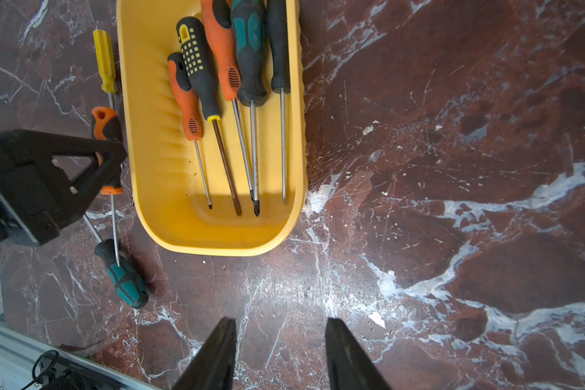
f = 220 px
Which side of the gripper jaws is the orange screwdriver seen at <186, 98> on in the image, right or left?
left

Name the horizontal side of the green-handled screwdriver seen at <246, 14>, as seen in the picture, where the gripper is.
right

Is the green-handled screwdriver seen at <246, 14> down or up from the orange screwdriver seen at <186, 98>, going by the image?
up

